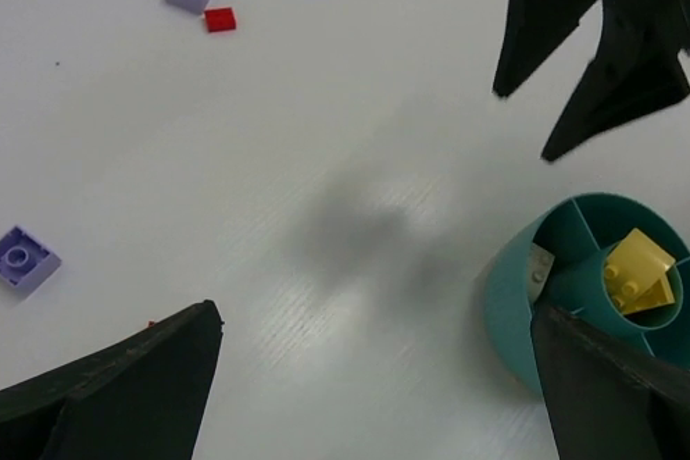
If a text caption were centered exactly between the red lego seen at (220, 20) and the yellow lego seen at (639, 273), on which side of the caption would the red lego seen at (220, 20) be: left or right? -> left
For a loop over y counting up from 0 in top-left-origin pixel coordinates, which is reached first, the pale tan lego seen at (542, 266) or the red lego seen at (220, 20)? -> the red lego
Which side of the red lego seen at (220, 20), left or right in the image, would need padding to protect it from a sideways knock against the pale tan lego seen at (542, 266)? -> right
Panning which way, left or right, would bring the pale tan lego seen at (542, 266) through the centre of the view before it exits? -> right
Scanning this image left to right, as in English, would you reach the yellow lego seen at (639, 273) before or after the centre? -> after
